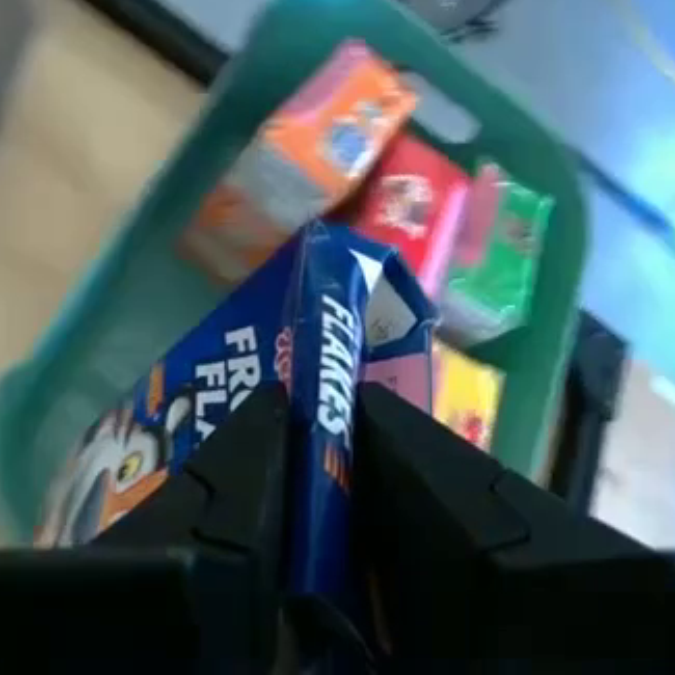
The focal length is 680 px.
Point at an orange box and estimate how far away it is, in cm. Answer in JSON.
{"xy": [304, 163], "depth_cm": 25.7}
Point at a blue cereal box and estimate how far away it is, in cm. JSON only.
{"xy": [329, 312], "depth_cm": 10.4}
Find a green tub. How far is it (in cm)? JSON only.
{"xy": [144, 293], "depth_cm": 33.7}
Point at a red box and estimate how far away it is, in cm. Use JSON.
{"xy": [416, 187], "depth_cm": 26.4}
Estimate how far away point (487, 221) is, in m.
0.278
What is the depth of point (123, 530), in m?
0.061
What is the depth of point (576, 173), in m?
0.324
